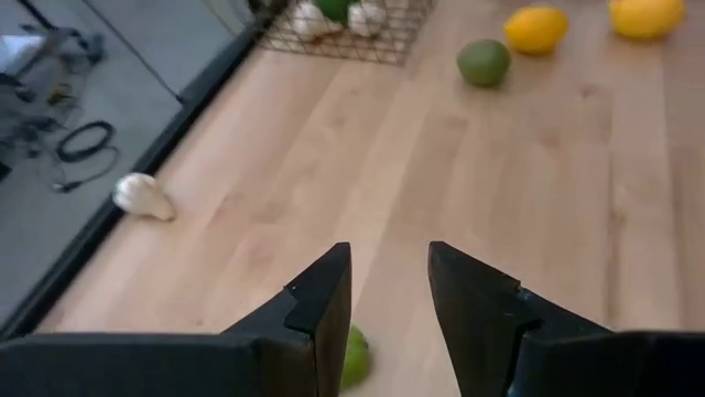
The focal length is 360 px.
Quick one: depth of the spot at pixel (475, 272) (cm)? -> It's 8.2cm away.
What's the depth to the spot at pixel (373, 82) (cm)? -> 46.5cm, roughly.
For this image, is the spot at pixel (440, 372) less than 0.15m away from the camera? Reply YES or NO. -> NO
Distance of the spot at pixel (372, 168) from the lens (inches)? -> The spot at pixel (372, 168) sits about 15.3in away.
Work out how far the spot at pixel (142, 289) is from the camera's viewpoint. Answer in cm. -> Depth: 35.7cm.
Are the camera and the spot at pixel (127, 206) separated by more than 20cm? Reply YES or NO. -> YES
